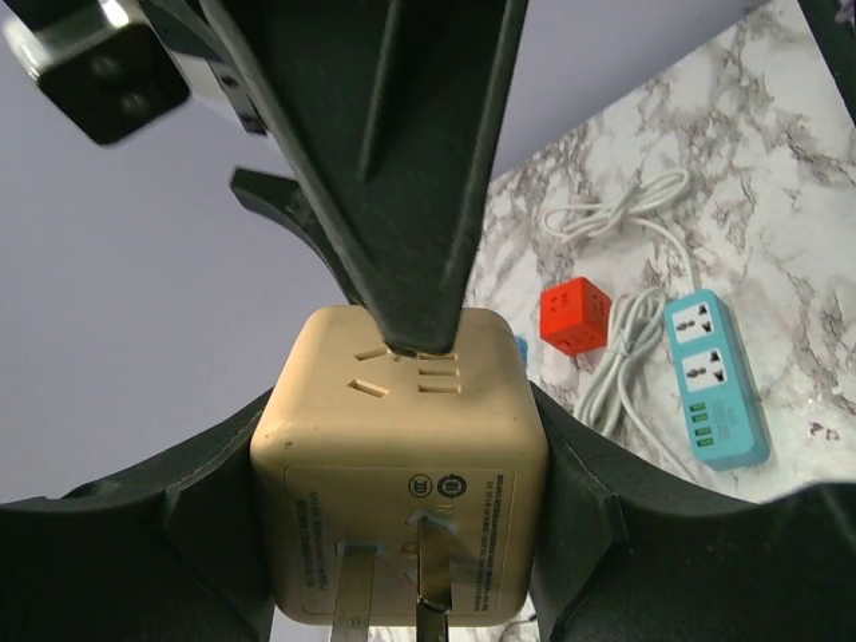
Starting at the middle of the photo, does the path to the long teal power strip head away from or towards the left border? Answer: Away from
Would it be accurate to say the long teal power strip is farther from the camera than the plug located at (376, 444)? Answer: Yes
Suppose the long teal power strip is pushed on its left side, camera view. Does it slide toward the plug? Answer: No
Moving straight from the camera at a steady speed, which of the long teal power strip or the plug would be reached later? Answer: The long teal power strip
